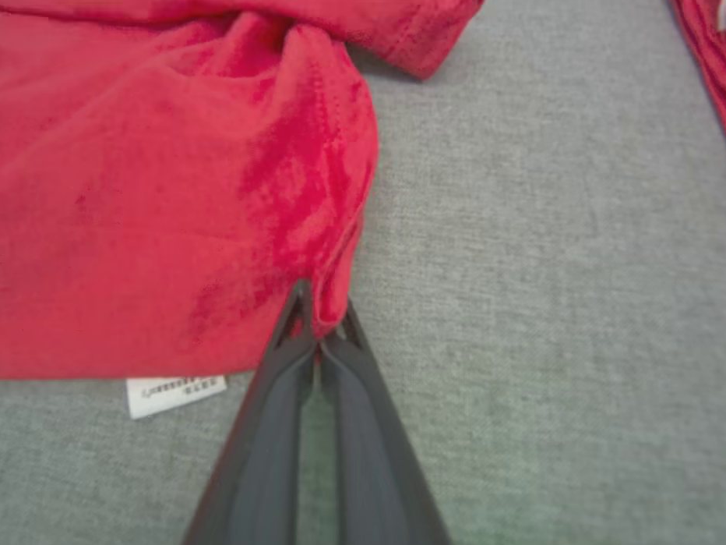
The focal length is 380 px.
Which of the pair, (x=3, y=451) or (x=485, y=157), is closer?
(x=3, y=451)

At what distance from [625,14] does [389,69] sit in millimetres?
106

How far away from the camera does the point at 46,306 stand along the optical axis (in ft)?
0.298

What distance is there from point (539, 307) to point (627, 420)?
3.3 centimetres

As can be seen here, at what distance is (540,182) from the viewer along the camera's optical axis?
12.2 cm

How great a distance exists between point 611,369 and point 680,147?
3.24 inches

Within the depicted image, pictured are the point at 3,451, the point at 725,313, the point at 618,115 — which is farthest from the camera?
the point at 618,115

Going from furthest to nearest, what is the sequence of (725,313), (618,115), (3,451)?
(618,115) > (725,313) > (3,451)

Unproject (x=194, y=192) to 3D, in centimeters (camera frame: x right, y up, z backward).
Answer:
(-4.5, 2.1, -9.8)

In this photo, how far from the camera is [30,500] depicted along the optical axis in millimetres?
83

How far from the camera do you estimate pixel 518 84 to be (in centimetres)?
14.0

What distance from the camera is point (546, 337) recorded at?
4.10 inches

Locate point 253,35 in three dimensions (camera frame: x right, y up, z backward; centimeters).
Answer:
(-3.6, 7.8, -12.0)

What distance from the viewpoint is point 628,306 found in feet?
0.355

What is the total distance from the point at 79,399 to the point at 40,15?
0.163 meters

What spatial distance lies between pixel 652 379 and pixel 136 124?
0.151m

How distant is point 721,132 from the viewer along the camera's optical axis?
13.5cm

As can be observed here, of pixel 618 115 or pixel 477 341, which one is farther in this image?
pixel 618 115

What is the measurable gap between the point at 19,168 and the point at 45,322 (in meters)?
0.044

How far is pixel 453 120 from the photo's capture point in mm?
131

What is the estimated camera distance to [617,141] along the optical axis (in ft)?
0.428

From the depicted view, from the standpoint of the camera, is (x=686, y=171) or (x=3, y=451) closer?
(x=3, y=451)

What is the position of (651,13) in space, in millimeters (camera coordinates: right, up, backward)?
(120, 108, -164)
